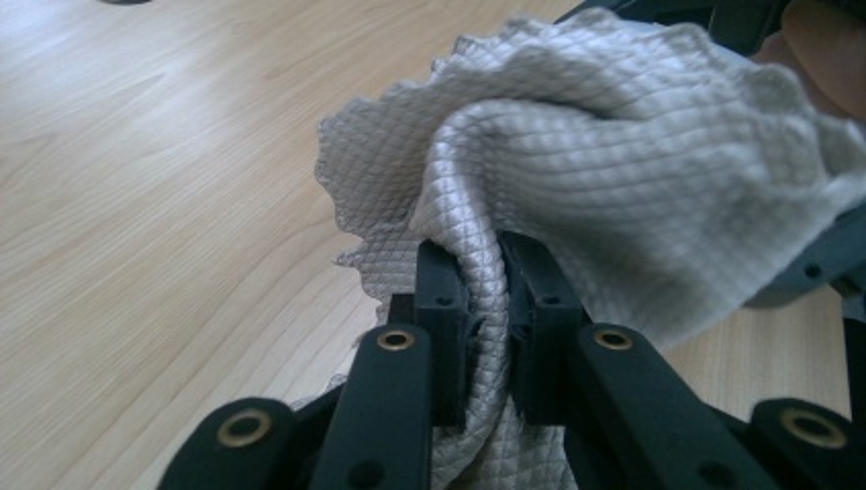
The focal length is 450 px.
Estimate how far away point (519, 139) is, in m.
0.088
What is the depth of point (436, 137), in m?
0.094
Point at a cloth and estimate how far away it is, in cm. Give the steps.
Position in the image: (587, 135)
Edges: (419, 85), (676, 339)
Apparent size = sqrt((676 - 419)^2 + (339 - 85)^2) = 361 px
Real size: about 7.8 cm
Distance = focal length * real size / apparent size = 450 * 7.8 / 361 = 9.7 cm
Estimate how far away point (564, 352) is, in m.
0.077
